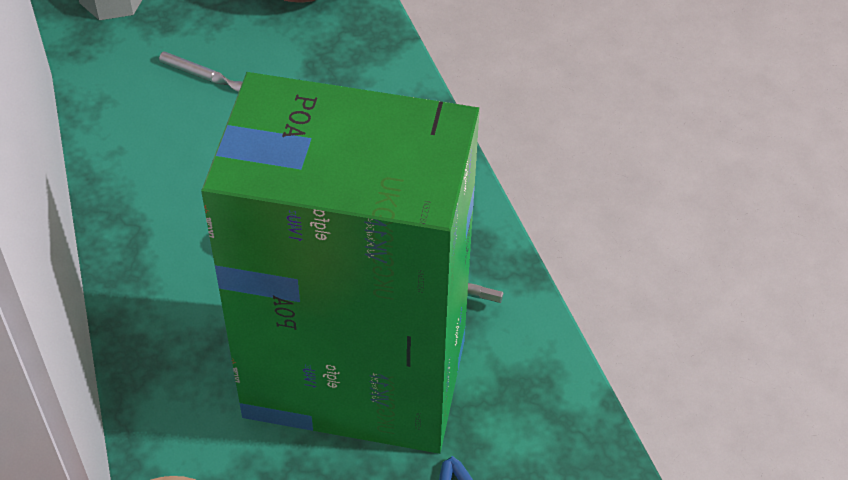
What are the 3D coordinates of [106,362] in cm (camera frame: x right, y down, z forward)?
(-14.3, 5.5, 62.6)

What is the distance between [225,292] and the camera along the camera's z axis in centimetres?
53.2

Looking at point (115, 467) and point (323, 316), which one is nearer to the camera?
point (323, 316)

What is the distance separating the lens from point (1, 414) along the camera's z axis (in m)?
0.450

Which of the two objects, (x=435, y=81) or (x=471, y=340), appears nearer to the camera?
(x=471, y=340)

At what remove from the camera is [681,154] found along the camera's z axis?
193.3cm

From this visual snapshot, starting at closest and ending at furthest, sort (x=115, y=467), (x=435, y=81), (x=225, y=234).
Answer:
1. (x=225, y=234)
2. (x=115, y=467)
3. (x=435, y=81)

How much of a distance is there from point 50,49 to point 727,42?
1486mm

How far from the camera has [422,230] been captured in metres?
0.477

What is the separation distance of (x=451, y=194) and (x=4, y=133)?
0.151 m

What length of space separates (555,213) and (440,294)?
54.04 inches

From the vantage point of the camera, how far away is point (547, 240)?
183.8 centimetres

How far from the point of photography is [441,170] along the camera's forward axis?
0.490 metres

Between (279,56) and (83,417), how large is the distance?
0.277m

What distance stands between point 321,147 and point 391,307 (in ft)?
0.220

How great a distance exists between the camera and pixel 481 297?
63.9 centimetres

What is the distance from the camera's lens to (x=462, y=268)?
1.815ft

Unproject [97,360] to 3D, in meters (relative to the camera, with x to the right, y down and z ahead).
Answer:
(-0.147, 0.054, 0.627)

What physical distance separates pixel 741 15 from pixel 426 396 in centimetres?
166.1

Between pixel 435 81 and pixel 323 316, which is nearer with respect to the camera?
pixel 323 316

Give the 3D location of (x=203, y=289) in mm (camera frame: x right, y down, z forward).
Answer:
(-103, 23, 651)

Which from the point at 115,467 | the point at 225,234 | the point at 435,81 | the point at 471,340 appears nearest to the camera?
the point at 225,234

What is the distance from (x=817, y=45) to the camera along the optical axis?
81.33 inches
